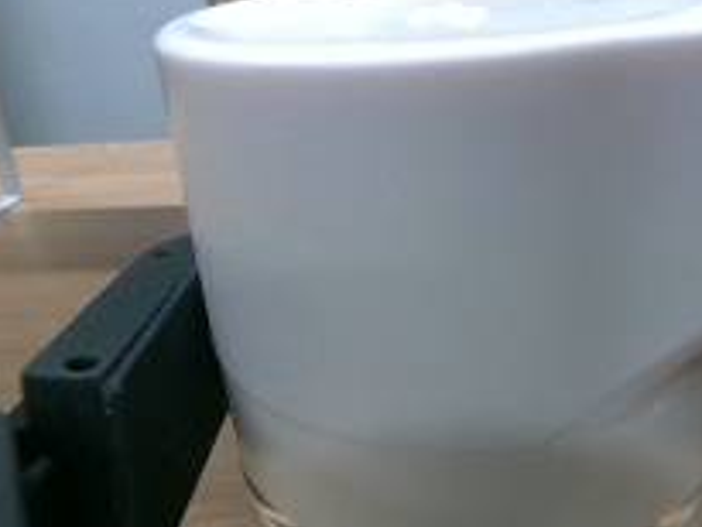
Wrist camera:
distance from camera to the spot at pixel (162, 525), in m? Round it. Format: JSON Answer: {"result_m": 0.08}
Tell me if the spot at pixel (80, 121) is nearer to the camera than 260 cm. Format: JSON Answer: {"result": true}
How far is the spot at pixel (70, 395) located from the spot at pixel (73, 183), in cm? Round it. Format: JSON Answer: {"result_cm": 42}
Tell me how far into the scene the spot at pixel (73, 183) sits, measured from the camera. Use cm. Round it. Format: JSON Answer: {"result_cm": 46}
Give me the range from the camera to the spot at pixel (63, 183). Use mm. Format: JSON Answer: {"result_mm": 461}
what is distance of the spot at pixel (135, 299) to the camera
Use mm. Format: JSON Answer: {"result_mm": 82}
